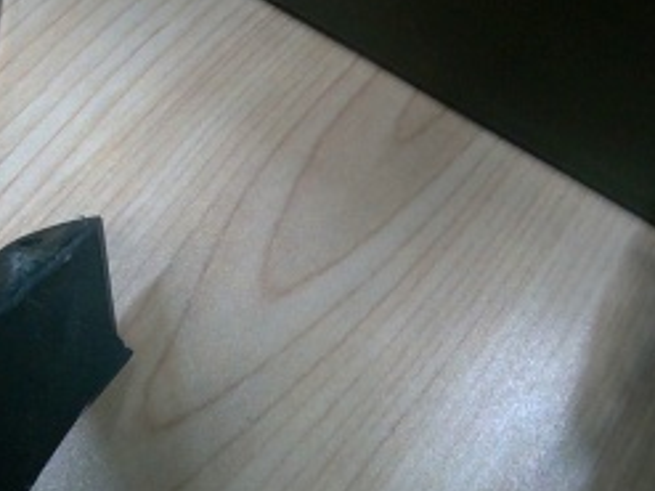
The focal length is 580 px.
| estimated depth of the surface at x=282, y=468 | 8.9 cm |
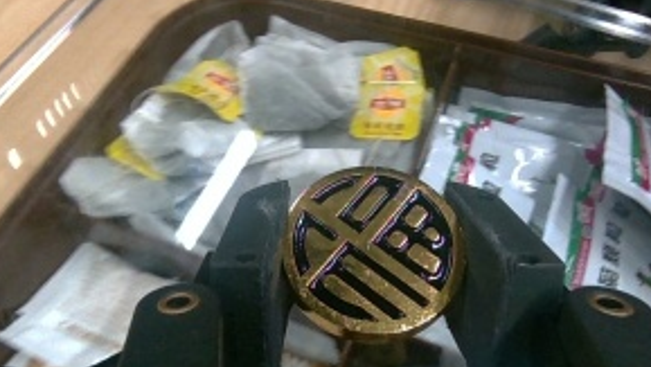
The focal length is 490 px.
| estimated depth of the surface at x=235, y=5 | 23.1 cm |
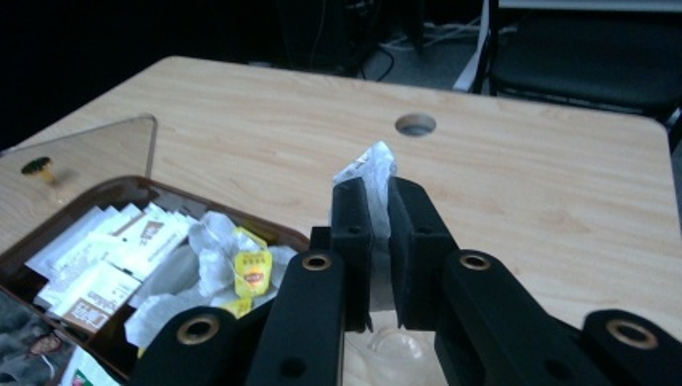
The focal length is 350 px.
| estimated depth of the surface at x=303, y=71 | 164.9 cm |
